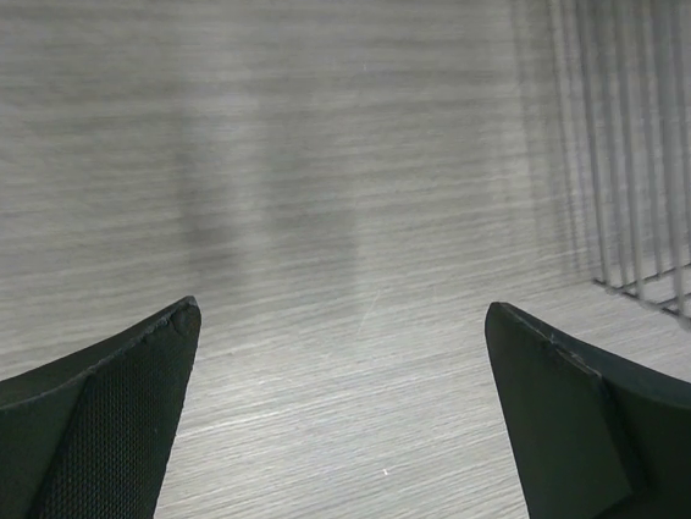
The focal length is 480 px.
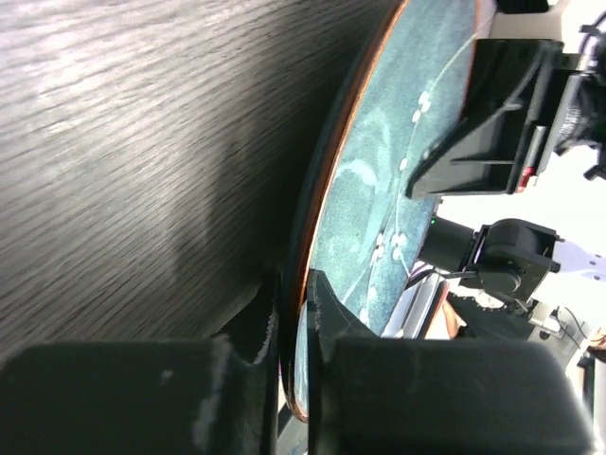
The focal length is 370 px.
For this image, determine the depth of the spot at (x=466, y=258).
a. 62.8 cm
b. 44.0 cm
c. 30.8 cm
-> b
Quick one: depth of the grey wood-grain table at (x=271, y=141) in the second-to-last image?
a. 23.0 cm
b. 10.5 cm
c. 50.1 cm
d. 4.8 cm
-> a
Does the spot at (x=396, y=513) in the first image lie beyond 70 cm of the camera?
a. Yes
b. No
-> b
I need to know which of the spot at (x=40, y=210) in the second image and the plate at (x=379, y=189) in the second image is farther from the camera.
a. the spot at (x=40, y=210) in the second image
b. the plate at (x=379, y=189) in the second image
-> b
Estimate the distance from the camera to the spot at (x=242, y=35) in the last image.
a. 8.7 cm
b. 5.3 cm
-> a
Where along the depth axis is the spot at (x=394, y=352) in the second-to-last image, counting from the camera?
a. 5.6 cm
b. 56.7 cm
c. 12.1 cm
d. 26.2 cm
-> d
